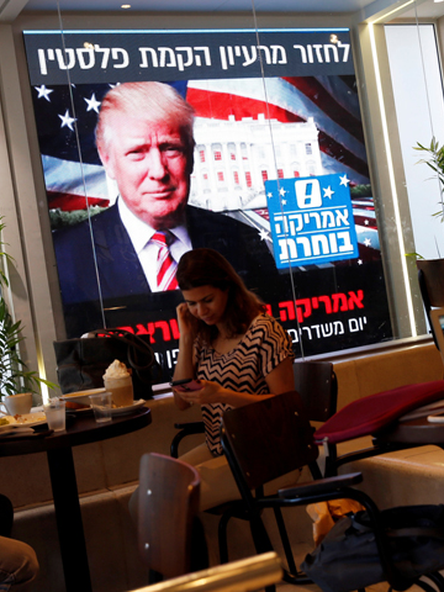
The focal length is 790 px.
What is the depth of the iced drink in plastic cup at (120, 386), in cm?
299.2
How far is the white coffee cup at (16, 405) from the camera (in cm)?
299.0
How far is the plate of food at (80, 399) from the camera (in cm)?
320.3
